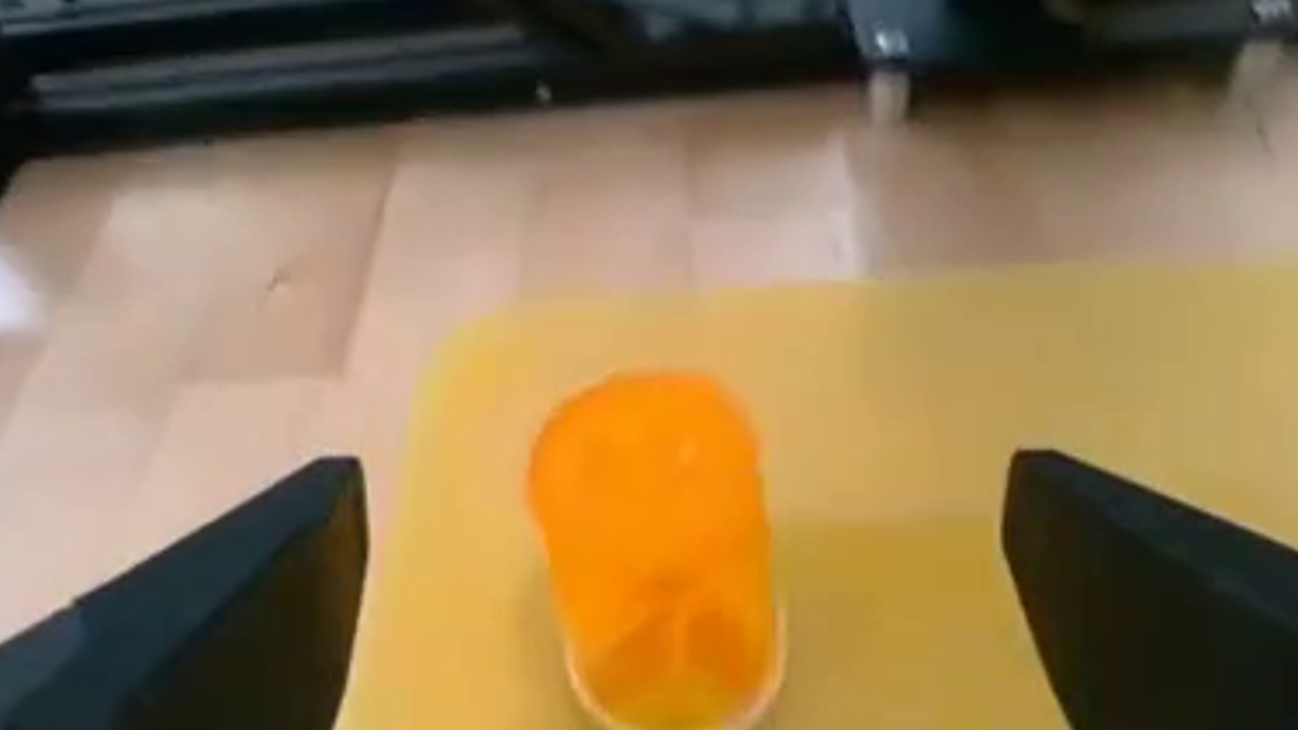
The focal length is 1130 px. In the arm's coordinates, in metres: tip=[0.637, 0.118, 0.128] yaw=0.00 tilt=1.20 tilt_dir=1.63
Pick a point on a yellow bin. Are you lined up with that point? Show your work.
Yellow bin: at (1161, 441)
Spot straight below the gripper: below the picture
Gap right in the picture ≈ 0.098 m
Gap up in the picture ≈ 0.099 m
Picture right, in the arm's axes = (cos(yaw), sin(yaw)) = (cos(0.00), sin(0.00)) = (1.000, 0.000)
Picture up, in the arm's axes = (-sin(yaw), cos(yaw)) = (0.000, 1.000)
Move = gap right × picture right + gap up × picture up = 0.098 × (1.000, 0.000) + 0.099 × (0.000, 1.000) = (0.098, 0.099) m
Target = tip + move = (0.637, 0.118) + (0.098, 0.099) = (0.735, 0.217) m
Length of the move = √(0.098² + 0.099²) = 0.139 m
Lined up (within 0.02 m)? 0.139 ≥ 0.02, so no
